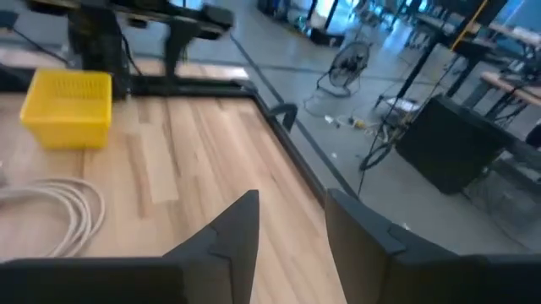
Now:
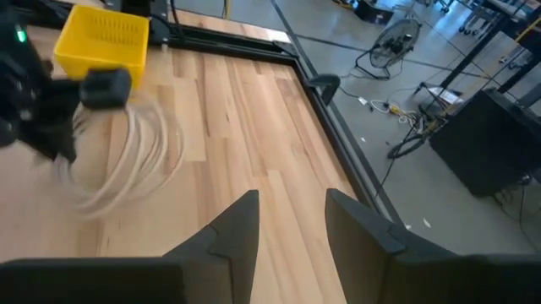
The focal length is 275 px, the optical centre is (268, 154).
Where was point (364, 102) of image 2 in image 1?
[330, 121]
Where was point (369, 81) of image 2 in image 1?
[332, 100]
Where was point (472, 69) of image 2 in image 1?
[421, 78]
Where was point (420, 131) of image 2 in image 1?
[386, 140]
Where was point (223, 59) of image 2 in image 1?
[186, 100]
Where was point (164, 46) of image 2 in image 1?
[128, 95]
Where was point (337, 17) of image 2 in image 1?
[294, 44]
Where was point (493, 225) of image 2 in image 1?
[466, 218]
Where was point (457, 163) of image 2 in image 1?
[424, 165]
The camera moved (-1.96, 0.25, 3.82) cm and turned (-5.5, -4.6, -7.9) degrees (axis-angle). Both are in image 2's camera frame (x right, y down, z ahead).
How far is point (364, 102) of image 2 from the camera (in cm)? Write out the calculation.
Match in image 1: (330, 121)
Lens distortion: small
Corrected for the turn = (330, 121) rotated by (5.5, 4.6, 7.9) degrees = (361, 104)
Parallax in x = 361 − 364 = -3 px, too small to triangulate
Estimated depth ≈ 250.3 cm
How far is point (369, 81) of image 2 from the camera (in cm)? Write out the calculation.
Match in image 1: (332, 100)
Lens distortion: small
Corrected for the turn = (332, 100) rotated by (5.5, 4.6, 7.9) degrees = (367, 82)
Parallax in x = 367 − 369 = -2 px, too small to triangulate
Estimated depth ≈ 282.2 cm
